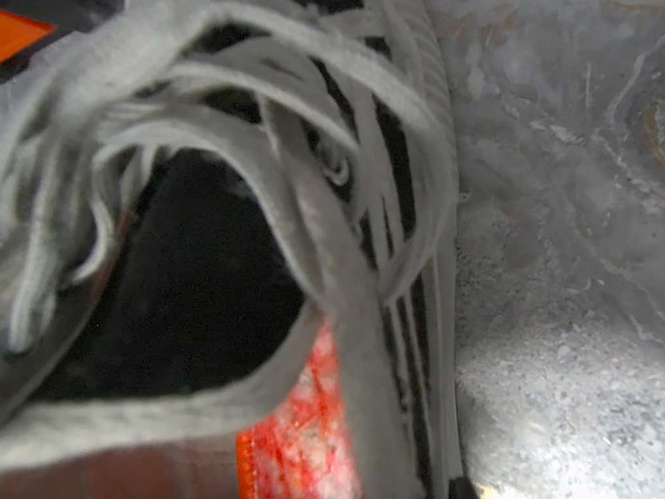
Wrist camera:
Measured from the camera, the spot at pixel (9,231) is 9.5 centimetres away.
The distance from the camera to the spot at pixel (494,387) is 13.6 centimetres.
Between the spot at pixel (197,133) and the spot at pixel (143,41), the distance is 2.0 centimetres.
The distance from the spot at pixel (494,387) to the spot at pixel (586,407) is 2.9 centimetres.
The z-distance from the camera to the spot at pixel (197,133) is 8.7 centimetres.
